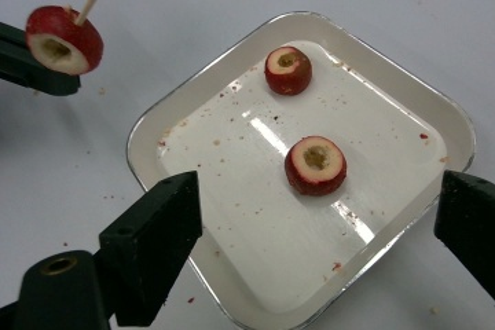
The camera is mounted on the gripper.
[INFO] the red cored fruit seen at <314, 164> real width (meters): 0.03
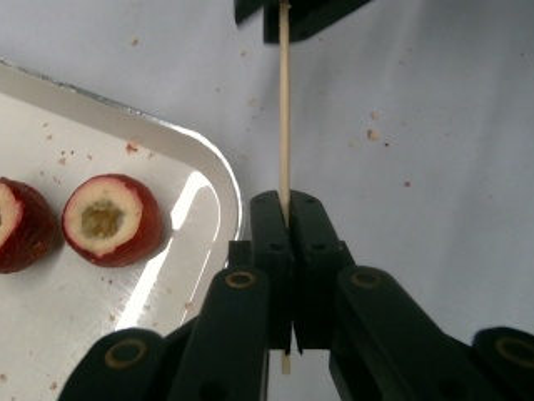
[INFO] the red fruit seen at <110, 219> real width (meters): 0.03
